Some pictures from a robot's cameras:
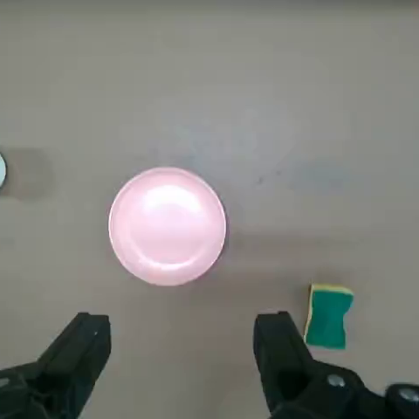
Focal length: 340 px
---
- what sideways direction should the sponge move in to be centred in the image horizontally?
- Left.
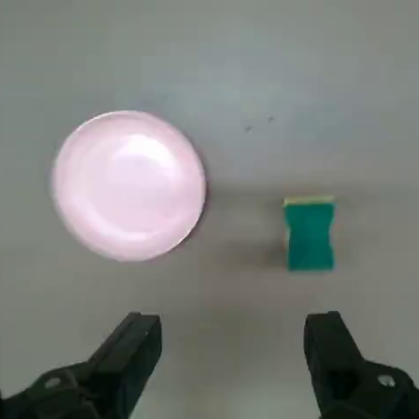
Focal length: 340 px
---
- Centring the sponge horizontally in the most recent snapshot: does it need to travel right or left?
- Left.
